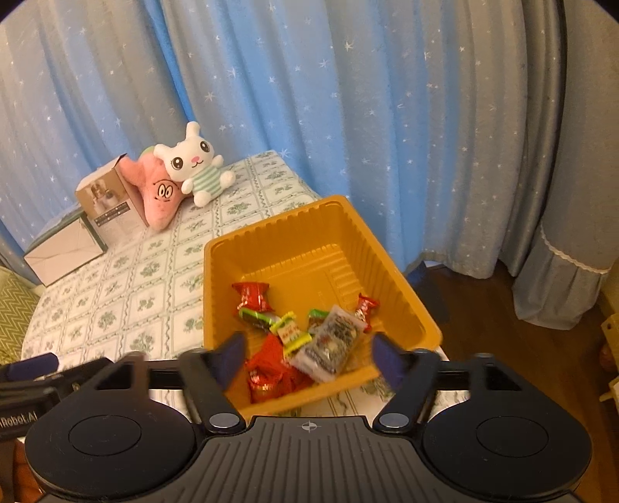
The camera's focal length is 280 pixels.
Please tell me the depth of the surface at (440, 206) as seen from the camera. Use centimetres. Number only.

105.2

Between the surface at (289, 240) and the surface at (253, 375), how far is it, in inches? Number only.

8.2

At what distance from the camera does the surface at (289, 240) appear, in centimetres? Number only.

42.3

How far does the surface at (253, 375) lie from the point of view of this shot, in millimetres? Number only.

283

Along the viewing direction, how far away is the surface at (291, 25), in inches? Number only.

22.8

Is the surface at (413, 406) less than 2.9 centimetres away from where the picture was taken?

no

